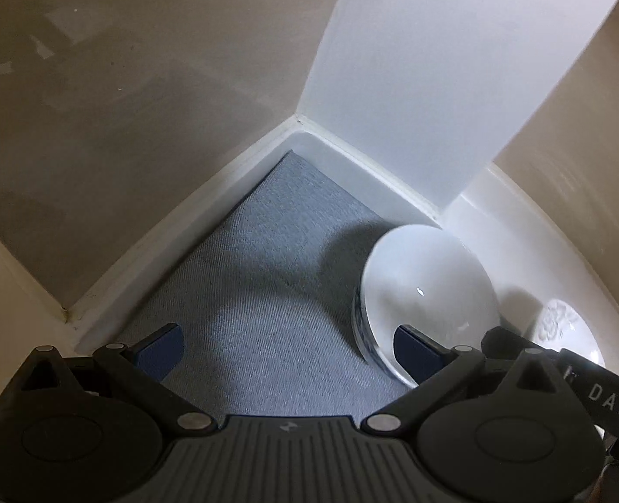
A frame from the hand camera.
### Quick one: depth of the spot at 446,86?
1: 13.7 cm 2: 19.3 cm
2

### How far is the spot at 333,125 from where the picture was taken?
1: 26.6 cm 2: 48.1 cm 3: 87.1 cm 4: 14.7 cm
1

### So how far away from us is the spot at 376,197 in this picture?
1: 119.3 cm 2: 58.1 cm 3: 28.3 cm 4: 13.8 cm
3

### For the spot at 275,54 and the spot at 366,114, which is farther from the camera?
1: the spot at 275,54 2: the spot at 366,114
2

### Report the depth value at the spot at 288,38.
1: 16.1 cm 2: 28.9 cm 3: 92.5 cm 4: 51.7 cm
1

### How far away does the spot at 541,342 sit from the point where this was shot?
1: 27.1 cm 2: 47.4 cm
1

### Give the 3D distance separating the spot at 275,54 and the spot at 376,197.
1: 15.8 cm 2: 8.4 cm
1

